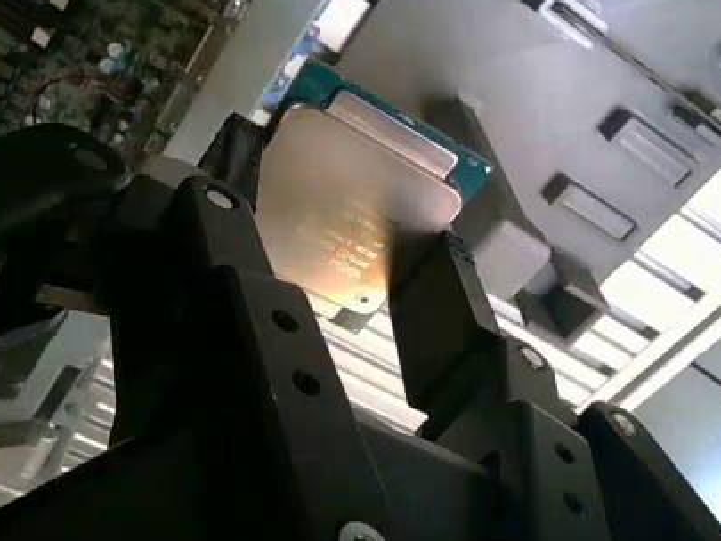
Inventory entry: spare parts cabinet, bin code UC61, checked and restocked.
The point at x=421, y=34 and the cpu at pixel x=349, y=219: which one is nearer to the camera?
Answer:
the cpu at pixel x=349, y=219
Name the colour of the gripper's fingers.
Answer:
Black
Where along the depth axis is the point at x=202, y=91, counting from the camera?
Answer:
7.7 in
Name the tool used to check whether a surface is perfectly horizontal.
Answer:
A spirit level
What's the range from the camera to the point at x=711, y=241?
Answer:
17.6 in
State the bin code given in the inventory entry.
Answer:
UC61
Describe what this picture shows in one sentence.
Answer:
A black robotic gripper holds a computer processor above a grey surface with slots and raised parts, with a circuit board in the upper left corner.
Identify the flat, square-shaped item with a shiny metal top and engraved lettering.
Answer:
It is a computer processor.
what is distance of the point at pixel x=606, y=40 to the camera
Answer:
14.2 in
